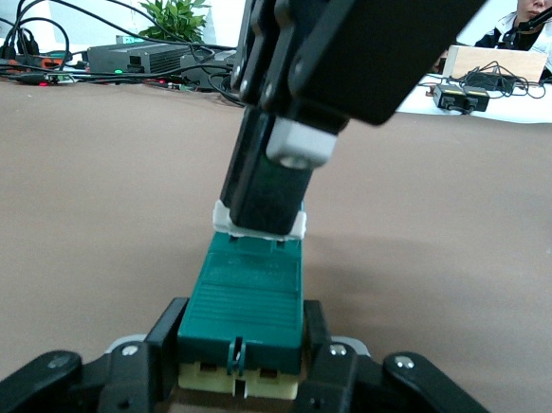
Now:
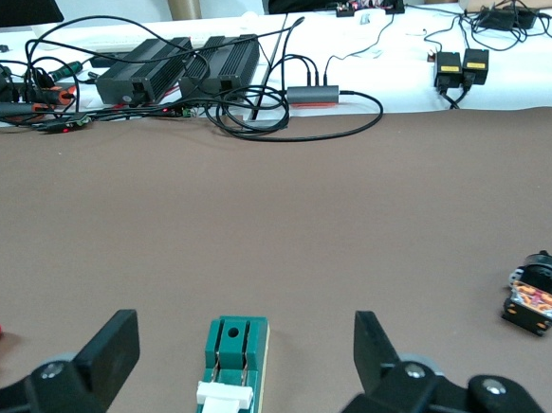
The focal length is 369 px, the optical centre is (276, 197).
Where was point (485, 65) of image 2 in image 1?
[486, 94]
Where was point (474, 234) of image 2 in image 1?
[526, 186]
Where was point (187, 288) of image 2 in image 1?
[178, 192]
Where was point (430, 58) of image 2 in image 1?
[428, 93]
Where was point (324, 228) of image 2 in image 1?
[351, 167]
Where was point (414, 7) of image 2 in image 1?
hidden
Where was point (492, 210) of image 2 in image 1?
[537, 173]
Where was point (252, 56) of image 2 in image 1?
hidden
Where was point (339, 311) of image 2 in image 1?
[387, 225]
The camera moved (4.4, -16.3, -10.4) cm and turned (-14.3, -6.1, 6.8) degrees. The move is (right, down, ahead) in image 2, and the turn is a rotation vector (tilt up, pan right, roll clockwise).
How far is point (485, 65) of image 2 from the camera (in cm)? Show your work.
Match in image 1: (486, 94)
Lens distortion: small
With the camera's turn undone = (486, 94) rotated by (14.3, 6.1, -6.8) degrees = (550, -61)
Parallax in y = -61 − 65 = -126 px
Pixels from centre = -61 − 197 = -258 px
Depth = (focal length × move down − pixels from centre × move ahead) / parallax = (369 × (-16.3) − (-258) × (-10.4)) / (-126) = (-6014.7 − 2683.2) / (-126) = -8697.9 / (-126) = 69.0 cm
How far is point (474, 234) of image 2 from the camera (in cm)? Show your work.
Match in image 1: (526, 186)
Lens distortion: small
With the camera's turn undone = (526, 186) rotated by (14.3, 6.1, -6.8) degrees = (594, 49)
Parallax in y = 49 − 234 = -185 px
Pixels from centre = 49 − 197 = -148 px
Depth = (focal length × move down − pixels from centre × move ahead) / parallax = (369 × (-16.3) − (-148) × (-10.4)) / (-185) = (-6014.7 − 1539.2) / (-185) = -7553.9 / (-185) = 40.8 cm
